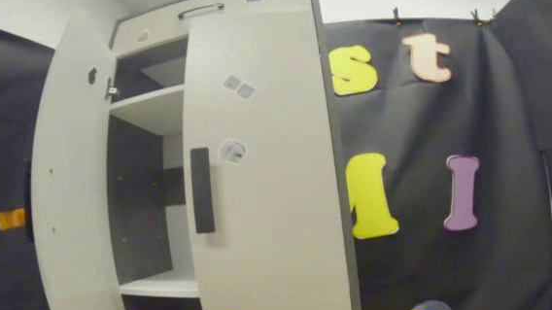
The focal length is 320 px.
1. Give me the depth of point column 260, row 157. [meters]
0.504 meters from the camera.
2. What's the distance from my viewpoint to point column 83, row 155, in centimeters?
Looks like 54.5 centimeters.
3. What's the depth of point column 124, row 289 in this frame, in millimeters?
Its depth is about 562 millimeters.
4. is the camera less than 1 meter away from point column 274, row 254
Yes.
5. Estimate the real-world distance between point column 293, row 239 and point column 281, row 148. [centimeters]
I get 16.8 centimeters.
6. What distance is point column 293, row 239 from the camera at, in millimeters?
Roughly 469 millimeters from the viewpoint.
